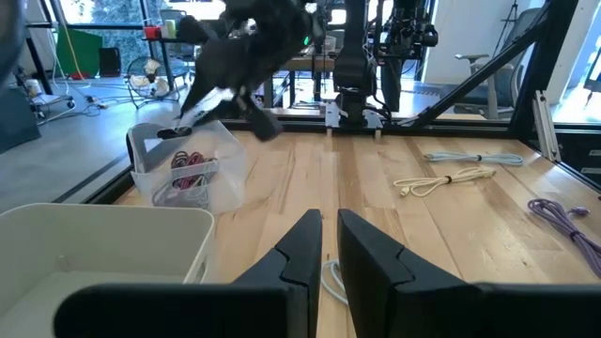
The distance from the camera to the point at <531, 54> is 0.60 metres.
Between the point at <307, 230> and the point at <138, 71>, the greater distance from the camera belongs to the point at <138, 71>.
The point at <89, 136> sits 3.12 metres from the camera.
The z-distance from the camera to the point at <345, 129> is 0.68 metres.
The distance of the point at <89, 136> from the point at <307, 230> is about 3.77 metres.
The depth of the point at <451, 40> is 3.78 metres.
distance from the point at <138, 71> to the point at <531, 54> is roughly 4.30 metres
